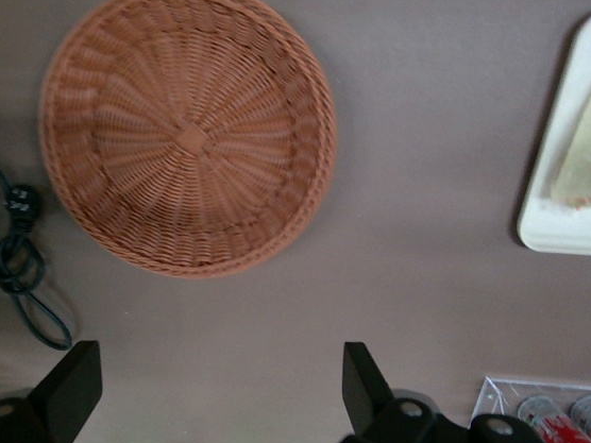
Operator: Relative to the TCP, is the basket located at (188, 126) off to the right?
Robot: no
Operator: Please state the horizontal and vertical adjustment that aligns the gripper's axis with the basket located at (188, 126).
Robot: The gripper should go 5.9 centimeters to the left and 10.0 centimeters up.
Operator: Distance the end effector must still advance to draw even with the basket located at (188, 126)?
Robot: 30.3 centimeters from the fingertips.
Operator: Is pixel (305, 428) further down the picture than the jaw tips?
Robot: Yes.
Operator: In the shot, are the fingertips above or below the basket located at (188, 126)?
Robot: The fingertips appear below the basket located at (188, 126) in the shot.
